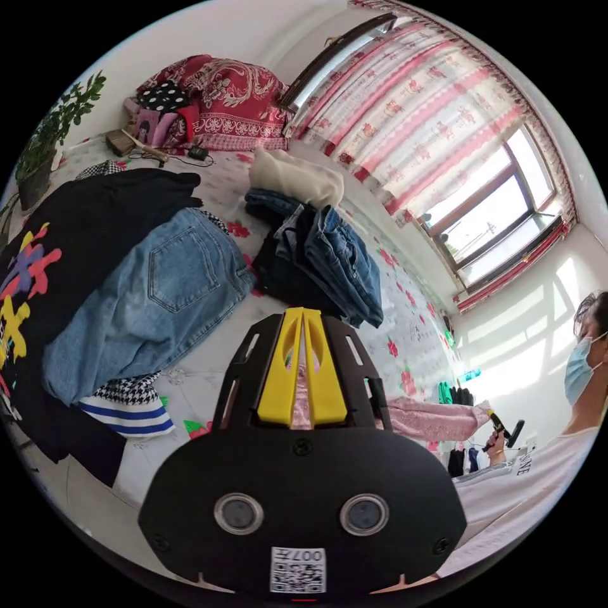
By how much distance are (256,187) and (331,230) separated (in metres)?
0.341

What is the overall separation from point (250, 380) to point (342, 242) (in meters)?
0.444

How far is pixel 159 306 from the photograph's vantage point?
9.94 inches

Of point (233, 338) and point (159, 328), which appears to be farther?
point (233, 338)

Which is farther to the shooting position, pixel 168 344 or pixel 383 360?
pixel 383 360

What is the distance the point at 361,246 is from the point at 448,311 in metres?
2.311

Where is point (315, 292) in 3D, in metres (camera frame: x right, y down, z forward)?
(0.026, -0.051, 0.515)

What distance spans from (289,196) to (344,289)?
40.3cm

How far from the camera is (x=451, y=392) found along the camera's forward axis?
0.875 metres

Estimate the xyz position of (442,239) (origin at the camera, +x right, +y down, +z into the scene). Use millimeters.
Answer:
(1639, -853, 1673)

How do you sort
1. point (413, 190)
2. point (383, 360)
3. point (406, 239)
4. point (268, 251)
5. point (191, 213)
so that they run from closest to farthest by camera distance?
point (191, 213)
point (268, 251)
point (383, 360)
point (413, 190)
point (406, 239)

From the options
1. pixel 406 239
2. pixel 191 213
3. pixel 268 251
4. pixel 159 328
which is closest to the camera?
pixel 159 328

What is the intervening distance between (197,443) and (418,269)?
2.246 metres

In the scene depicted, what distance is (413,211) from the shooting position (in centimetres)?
138.2

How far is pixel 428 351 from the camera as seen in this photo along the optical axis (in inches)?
41.96

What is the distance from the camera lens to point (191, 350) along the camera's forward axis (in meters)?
0.310

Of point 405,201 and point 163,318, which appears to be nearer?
point 163,318

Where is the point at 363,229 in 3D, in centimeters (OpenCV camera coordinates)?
(50.2, -70.5, 142.4)

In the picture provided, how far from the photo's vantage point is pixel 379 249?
1425 mm

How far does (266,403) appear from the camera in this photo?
64 millimetres

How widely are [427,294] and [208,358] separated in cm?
230.9

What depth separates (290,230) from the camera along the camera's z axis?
0.445 metres

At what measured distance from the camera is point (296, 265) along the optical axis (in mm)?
457
